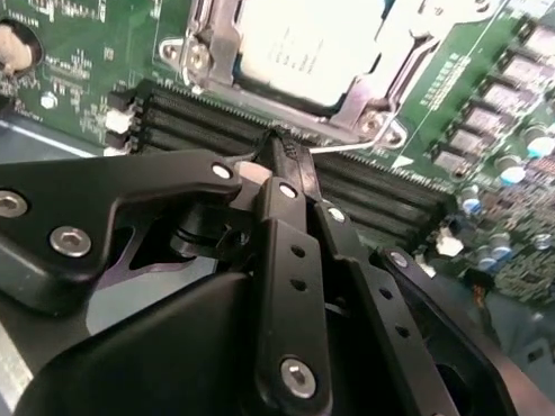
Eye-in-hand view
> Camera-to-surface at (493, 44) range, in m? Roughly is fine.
The camera is 0.15m from the surface at (493, 44).
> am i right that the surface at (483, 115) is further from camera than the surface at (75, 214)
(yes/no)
yes
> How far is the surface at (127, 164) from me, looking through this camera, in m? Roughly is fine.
Around 0.10m.
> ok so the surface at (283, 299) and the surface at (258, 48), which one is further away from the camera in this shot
The surface at (258, 48) is deeper.
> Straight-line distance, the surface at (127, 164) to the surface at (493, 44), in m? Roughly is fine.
That's roughly 0.13m.
